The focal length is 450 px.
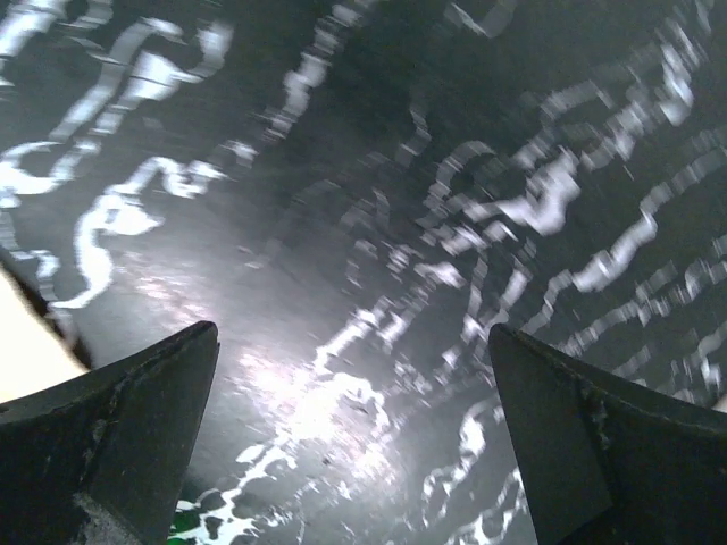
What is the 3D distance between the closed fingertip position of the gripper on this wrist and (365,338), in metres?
0.085

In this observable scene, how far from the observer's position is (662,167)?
0.738ft

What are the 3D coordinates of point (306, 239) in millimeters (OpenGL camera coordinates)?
(-23, 18, -214)

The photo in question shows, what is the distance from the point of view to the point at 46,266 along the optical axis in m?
0.203

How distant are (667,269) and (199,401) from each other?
0.817ft

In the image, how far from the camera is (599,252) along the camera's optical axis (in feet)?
0.772

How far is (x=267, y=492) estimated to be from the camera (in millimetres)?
255

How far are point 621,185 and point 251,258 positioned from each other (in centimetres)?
19.0

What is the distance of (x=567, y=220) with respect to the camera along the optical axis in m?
0.227

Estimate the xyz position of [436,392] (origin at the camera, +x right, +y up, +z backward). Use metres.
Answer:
(0.046, -0.065, -0.248)

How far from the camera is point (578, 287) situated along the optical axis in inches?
9.44

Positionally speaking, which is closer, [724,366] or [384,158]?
[384,158]

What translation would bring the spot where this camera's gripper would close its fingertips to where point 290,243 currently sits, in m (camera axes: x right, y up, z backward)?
(-0.030, 0.034, -0.064)

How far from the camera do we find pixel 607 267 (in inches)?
9.38

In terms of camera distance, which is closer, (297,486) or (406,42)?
(406,42)

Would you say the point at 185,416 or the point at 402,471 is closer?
the point at 185,416

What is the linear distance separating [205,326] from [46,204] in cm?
11.6

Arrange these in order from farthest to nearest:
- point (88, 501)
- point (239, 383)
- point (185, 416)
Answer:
1. point (239, 383)
2. point (185, 416)
3. point (88, 501)

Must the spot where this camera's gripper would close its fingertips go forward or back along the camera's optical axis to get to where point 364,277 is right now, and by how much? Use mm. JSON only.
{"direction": "forward", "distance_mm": 74}

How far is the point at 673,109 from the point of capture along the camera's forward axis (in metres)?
0.217

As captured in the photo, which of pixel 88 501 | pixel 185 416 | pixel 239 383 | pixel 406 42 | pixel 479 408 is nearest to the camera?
pixel 88 501

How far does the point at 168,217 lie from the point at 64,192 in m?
0.045

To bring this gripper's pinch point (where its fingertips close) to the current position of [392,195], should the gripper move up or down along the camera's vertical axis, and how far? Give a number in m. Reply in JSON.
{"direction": "up", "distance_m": 0.057}

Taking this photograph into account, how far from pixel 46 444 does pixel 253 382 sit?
0.167 m

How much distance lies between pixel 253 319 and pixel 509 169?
5.73 inches

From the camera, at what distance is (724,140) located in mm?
225

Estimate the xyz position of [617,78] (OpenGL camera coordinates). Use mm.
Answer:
(125, 94, -209)
